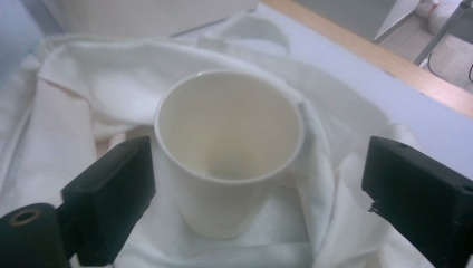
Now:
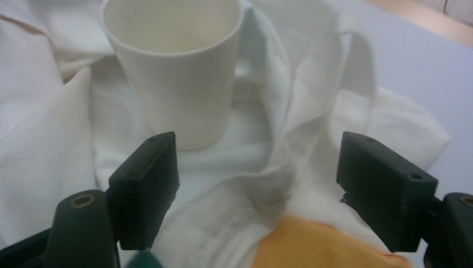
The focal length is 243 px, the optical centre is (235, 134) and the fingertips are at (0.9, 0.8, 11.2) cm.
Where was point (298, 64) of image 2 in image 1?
[342, 159]
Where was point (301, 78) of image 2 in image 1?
[346, 182]
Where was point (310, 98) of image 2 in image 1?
[355, 207]
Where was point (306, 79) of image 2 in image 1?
[351, 184]
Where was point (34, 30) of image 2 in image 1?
[76, 95]
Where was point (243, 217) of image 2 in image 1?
out of view
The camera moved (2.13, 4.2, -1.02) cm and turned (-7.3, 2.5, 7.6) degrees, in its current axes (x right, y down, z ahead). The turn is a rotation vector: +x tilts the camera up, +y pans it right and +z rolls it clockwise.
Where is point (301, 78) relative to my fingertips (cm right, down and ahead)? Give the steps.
Same point in image 1: (346, 182)
Lens distortion: small
Corrected for the turn = (346, 182) rotated by (7.3, -2.5, -7.6) degrees = (335, 136)
Shift in y = 136 - 78 = 58 px
Pixels from centre = 136 - 134 = 2 px
Depth = (focal length * move down - pixels from centre * move ahead) / shift = (243 * 4.2 - 2 * (-1.02)) / 58 = (1020.6 - (-2.04)) / 58 = 1022.64 / 58 = 17.6 cm
Right of the camera = (x - centre x) * depth / focal length = (301 - 235) * 17.6 / 243 = 4.8 cm
Down from the camera = (y - centre y) * depth / focal length = (78 - 134) * 17.6 / 243 = -4.1 cm
Offset = (right, down, depth) - fingertips = (4.8, -4.1, 17.6) - (0.9, 0.8, 11.2) = (3.9, -4.9, 6.4) cm
Between the fingers? no
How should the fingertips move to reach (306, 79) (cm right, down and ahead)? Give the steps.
Same point in image 1: (351, 184)
Lens distortion: small
Corrected for the turn = (351, 184) rotated by (7.3, -2.5, -7.6) degrees = (340, 137)
Shift in y = 137 - 79 = 58 px
Pixels from centre = 137 - 134 = 3 px
Depth = (focal length * move down - pixels from centre * move ahead) / shift = (243 * 4.2 - 3 * (-1.02)) / 58 = (1020.6 - (-3.06)) / 58 = 1023.66 / 58 = 17.6 cm
Right of the camera = (x - centre x) * depth / focal length = (306 - 235) * 17.6 / 243 = 5.1 cm
Down from the camera = (y - centre y) * depth / focal length = (79 - 134) * 17.6 / 243 = -4.0 cm
Offset = (right, down, depth) - fingertips = (5.1, -4.0, 17.6) - (0.9, 0.8, 11.2) = (4.2, -4.8, 6.4) cm
Between the fingers? no
